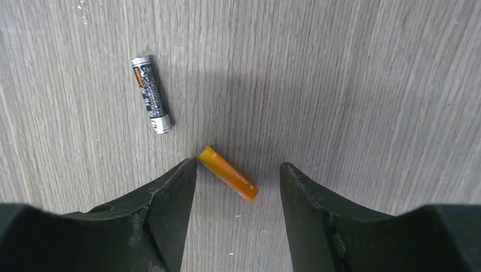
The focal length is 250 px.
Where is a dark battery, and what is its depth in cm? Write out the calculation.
Location: (140, 62)
Edges: (139, 57), (164, 133)
Size in pixels = sqrt((164 - 139)**2 + (133 - 57)**2) = 80 px
Physical size ~ 4.3 cm
Depth = focal length * physical size / size in pixels = 250 * 4.3 / 80 = 13.4 cm
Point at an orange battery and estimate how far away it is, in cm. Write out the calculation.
Location: (209, 158)
Edges: (202, 151), (254, 197)
Size in pixels = sqrt((254 - 202)**2 + (197 - 151)**2) = 69 px
Physical size ~ 4.4 cm
Depth = focal length * physical size / size in pixels = 250 * 4.4 / 69 = 15.9 cm
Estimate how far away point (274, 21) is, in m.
0.12
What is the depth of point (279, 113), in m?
0.14
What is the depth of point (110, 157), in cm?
15.5
